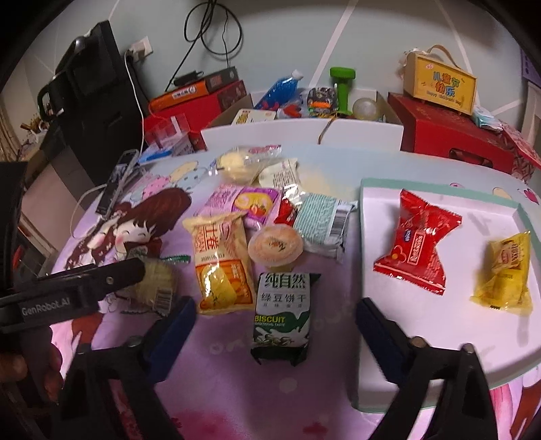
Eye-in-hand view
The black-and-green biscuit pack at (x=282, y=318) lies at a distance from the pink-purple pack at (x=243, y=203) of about 13 cm.
